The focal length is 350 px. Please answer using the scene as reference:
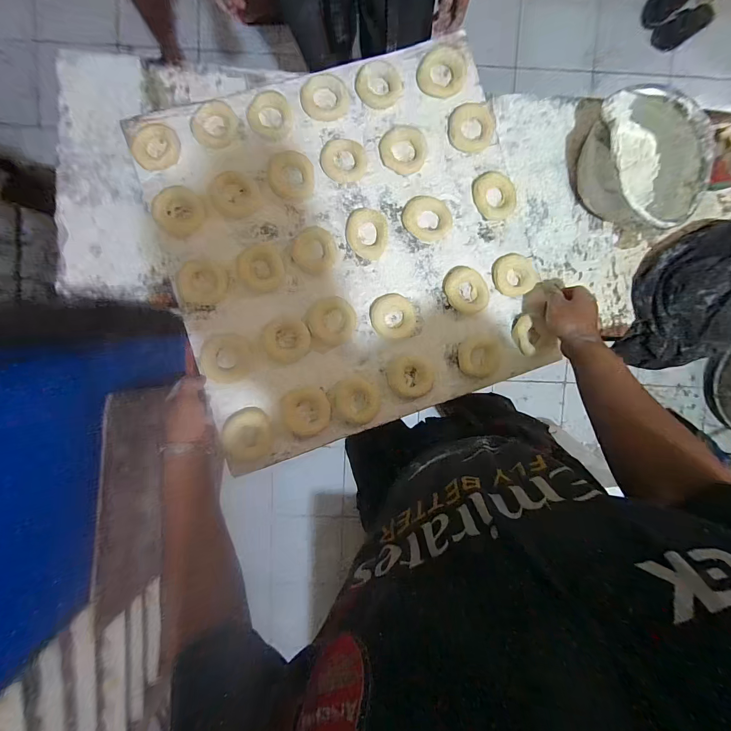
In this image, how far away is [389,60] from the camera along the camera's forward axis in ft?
1.871

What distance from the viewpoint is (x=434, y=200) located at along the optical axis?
57.7 centimetres

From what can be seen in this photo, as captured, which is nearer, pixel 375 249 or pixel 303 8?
pixel 375 249

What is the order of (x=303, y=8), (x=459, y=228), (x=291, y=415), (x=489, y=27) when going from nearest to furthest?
(x=291, y=415) < (x=459, y=228) < (x=303, y=8) < (x=489, y=27)

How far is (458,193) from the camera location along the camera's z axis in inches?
23.00

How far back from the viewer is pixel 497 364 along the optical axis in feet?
1.896

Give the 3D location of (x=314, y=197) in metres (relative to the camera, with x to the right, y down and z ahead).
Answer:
(-0.082, -0.271, 0.559)

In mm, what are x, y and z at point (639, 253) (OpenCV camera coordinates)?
(484, -198, 611)

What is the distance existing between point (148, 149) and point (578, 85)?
1.757 m

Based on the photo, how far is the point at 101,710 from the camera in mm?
1007

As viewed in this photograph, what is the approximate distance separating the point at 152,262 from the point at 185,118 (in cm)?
23.5

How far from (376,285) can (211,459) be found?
1.182 ft

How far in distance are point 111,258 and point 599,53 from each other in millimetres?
1940

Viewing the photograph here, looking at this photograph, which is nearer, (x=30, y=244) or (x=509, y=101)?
(x=509, y=101)

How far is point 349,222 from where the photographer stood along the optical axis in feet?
1.832

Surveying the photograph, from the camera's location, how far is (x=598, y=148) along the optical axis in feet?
1.808

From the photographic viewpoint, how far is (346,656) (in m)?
0.223

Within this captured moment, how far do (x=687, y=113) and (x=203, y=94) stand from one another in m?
0.774

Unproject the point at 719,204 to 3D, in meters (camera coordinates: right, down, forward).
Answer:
(0.628, -0.286, 0.614)

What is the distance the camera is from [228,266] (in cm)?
53.9

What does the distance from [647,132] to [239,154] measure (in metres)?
0.674

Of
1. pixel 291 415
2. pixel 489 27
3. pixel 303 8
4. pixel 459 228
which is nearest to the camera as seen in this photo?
pixel 291 415
